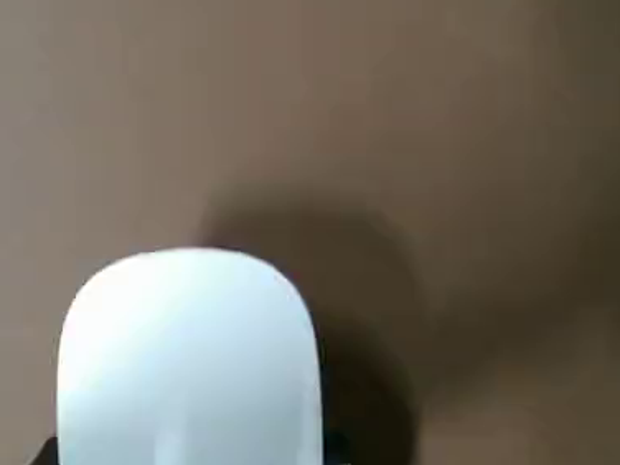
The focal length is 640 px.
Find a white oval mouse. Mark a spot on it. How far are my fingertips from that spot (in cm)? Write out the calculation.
Where the fingertips would meet: pixel (201, 459), depth ≈ 15.6 cm
White oval mouse: pixel (192, 401), depth ≈ 14.0 cm
Ahead = object depth − fingertip depth = 14.0 − 15.6 = -1.6 cm
Right of the fingertips ≈ -0.1 cm
Down from the fingertips ≈ -1.8 cm
Distance = √(ahead² + right² + down²) = √((-1.6)² + (-0.1)² + (-1.8)²) = 2.4 cm
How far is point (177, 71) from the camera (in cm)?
16.7
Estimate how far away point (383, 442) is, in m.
0.182
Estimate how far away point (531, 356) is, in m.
0.179
